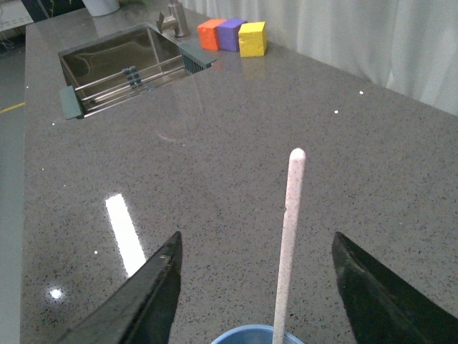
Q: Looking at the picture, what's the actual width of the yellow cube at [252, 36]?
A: 7.0 cm
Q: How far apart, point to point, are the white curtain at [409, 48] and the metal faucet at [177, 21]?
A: 71.5 cm
